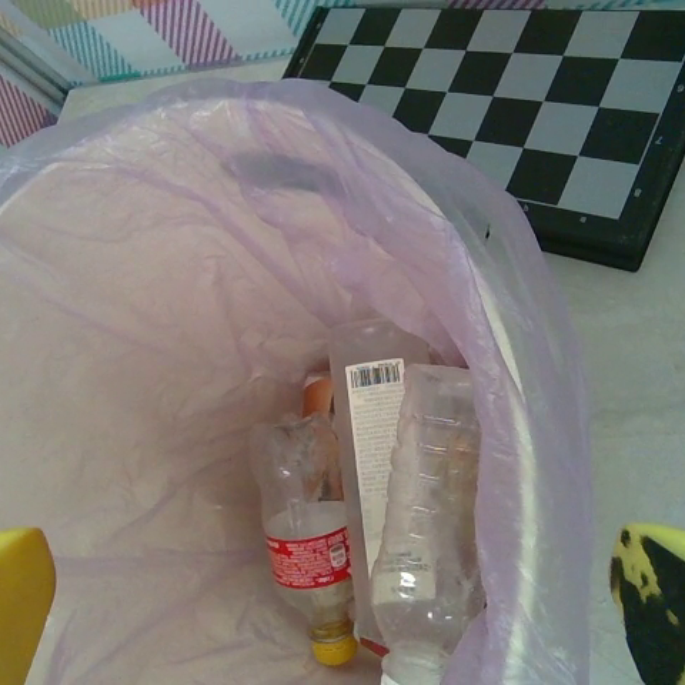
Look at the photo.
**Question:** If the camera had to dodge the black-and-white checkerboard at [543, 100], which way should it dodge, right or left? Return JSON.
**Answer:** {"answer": "left"}

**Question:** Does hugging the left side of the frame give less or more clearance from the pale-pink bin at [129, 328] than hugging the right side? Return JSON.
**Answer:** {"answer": "less"}

